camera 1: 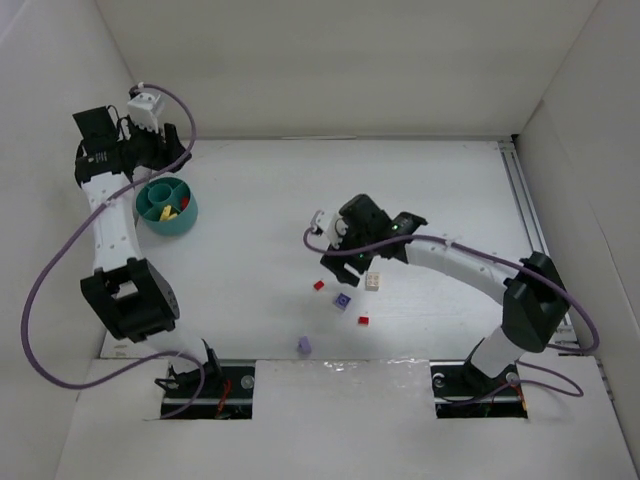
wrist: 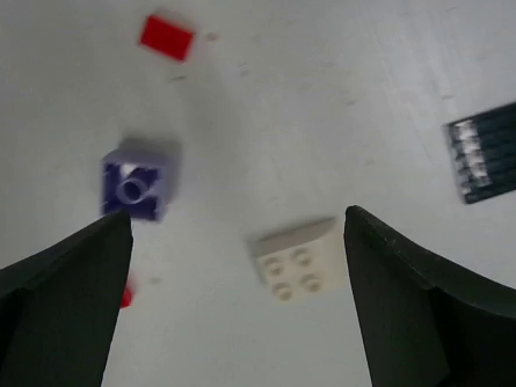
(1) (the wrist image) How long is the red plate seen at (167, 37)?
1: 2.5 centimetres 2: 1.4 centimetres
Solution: 1
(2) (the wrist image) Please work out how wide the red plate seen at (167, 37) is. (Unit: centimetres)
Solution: 1.6 centimetres
